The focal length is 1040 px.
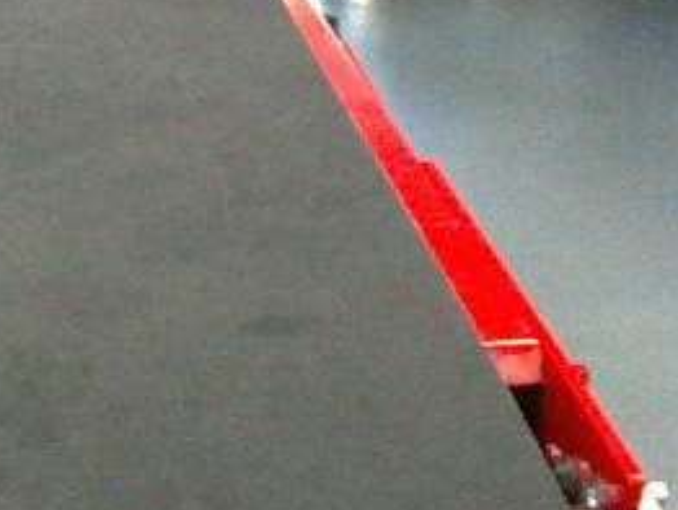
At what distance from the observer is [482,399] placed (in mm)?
485

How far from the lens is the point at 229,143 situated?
2.443 feet

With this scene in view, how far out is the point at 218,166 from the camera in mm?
711

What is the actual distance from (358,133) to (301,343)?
0.287m

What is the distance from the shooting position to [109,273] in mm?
574

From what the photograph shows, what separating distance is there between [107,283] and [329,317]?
0.125 metres

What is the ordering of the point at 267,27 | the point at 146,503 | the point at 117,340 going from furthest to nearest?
1. the point at 267,27
2. the point at 117,340
3. the point at 146,503

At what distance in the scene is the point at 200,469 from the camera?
0.434 meters

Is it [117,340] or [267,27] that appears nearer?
[117,340]

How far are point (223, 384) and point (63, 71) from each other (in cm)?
47.0

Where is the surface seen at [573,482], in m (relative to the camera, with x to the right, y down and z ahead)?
(0.107, 0.106, 0.486)

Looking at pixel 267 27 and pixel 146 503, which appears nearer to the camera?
pixel 146 503

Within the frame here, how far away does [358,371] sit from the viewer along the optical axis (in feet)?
1.647

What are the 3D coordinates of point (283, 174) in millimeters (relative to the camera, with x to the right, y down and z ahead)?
(-38, -53, 702)

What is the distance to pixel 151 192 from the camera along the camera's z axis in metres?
0.668

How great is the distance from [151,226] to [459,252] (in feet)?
0.606

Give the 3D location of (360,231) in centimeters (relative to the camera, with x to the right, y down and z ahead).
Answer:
(1.2, -1.3, 63.3)

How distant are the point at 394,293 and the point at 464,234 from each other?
0.288 feet

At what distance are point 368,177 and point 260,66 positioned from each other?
239 mm

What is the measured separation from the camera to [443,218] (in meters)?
0.658

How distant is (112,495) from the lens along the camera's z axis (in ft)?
1.367

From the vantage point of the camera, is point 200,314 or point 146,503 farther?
point 200,314

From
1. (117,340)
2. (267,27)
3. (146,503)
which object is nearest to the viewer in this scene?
(146,503)
